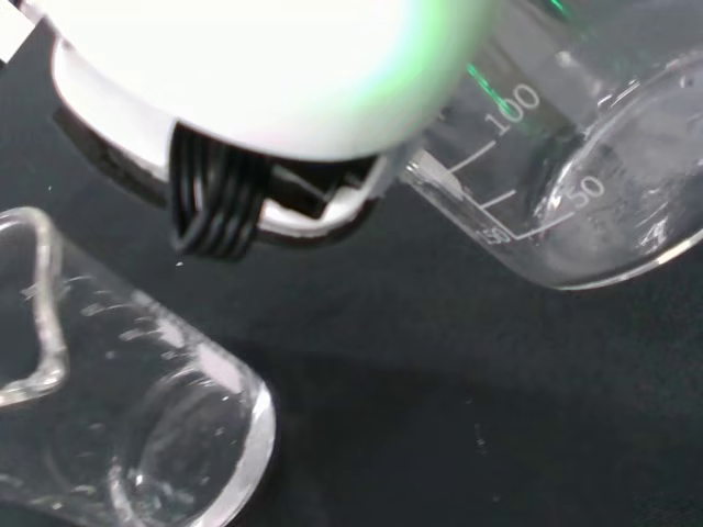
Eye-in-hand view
I want to know how far pixel (x=363, y=397) is from the camera. Report lengths in inches.
Answer:
8.5 inches
How far apart, point to point, are pixel (x=658, y=489) and pixel (x=363, y=397)? Report lengths in inches.
Answer:
3.5 inches
Estimate the distance that separates pixel (x=19, y=104) and pixel (x=334, y=302). Report lengths in inches.
Answer:
15.5 inches
How far into the scene is pixel (x=336, y=272), counting from the camera? Report lengths in inches.
Answer:
10.0 inches
